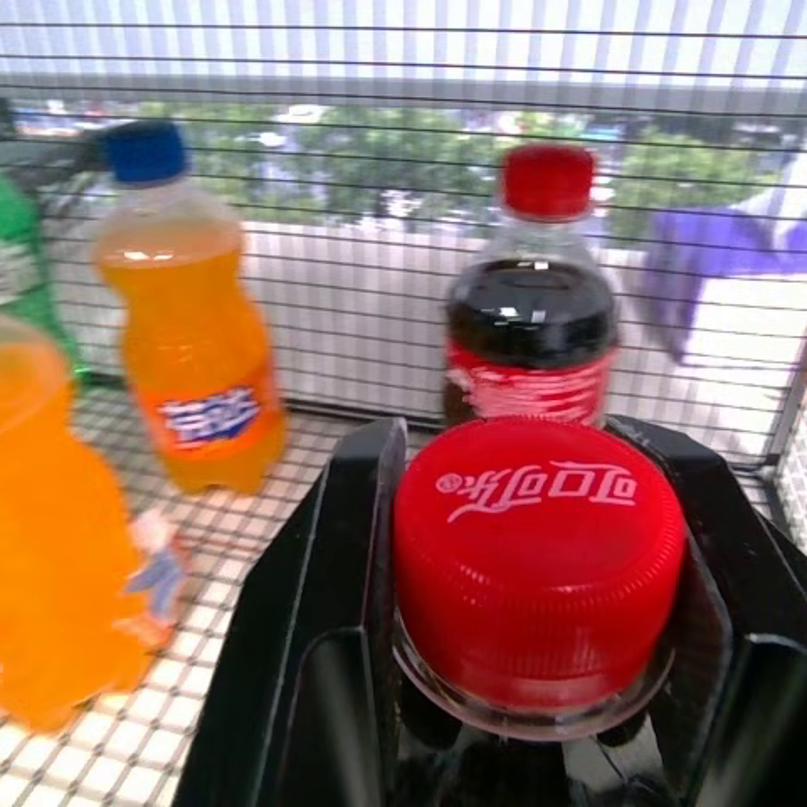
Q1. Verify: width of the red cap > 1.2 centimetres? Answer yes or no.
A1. Yes.

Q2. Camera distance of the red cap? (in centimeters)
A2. 6.4

